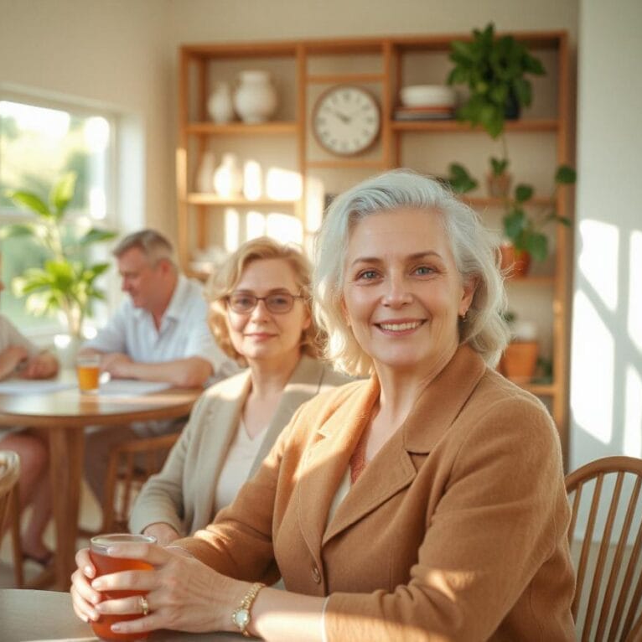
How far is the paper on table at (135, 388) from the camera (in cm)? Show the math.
Endpoints: (99, 387), (172, 387)
True span ≈ 27.1 cm
Apparent span = 172 - 99 = 73 px
Focal length ≈ 1020 px
Distance from the camera = focal length * true span / apparent span = 1020 * 27.1 / 73 = 378.7 cm
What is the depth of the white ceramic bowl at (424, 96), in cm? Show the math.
Endpoints: (400, 96), (455, 96)
True span ≈ 30.2 cm
Apparent span = 455 - 400 = 55 px
Distance from the camera = focal length * true span / apparent span = 1020 * 30.2 / 55 = 560.1 cm
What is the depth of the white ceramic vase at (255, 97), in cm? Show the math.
Endpoints: (255, 70), (255, 123)
True span ≈ 31.1 cm
Apparent span = 123 - 70 = 53 px
Distance from the camera = focal length * true span / apparent span = 1020 * 31.1 / 53 = 598.5 cm
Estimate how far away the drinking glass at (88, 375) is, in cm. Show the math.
Endpoints: (87, 354), (90, 392)
True span ≈ 13.7 cm
Apparent span = sqrt((90 - 87)^2 + (392 - 354)^2) = 38 px
Distance from the camera = focal length * true span / apparent span = 1020 * 13.7 / 38 = 367.7 cm
